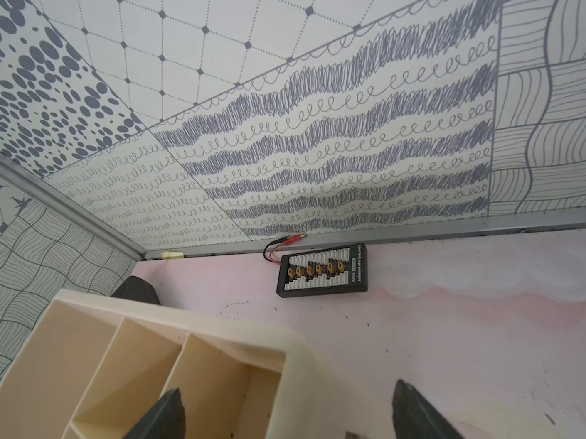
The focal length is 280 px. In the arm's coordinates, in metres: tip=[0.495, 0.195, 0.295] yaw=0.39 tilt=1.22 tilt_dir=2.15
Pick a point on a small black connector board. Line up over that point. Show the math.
Small black connector board: at (329, 271)
Going straight down, the gripper lands at: (287, 403)
Error right in the picture ≈ -0.050 m (as if seen from straight overhead; perspective puts the point's pixel right of the landing spot)
Error up in the picture ≈ 0.223 m
Picture right, in the arm's axes = (cos(yaw), sin(yaw)) = (cos(0.39), sin(0.39)) = (0.925, 0.380)
Picture up, in the arm's axes = (-sin(yaw), cos(yaw)) = (-0.380, 0.925)
Move = error right × picture right + error up × picture up = -0.050 × (0.925, 0.380) + 0.223 × (-0.380, 0.925) = (-0.131, 0.187) m
Goal = tip + move = (0.495, 0.195) + (-0.131, 0.187) = (0.364, 0.382) m
Length of the move = √((-0.131)² + 0.187²) = 0.228 m
Lined up before moving (within 0.02 m)? 0.228 ≥ 0.02, so no
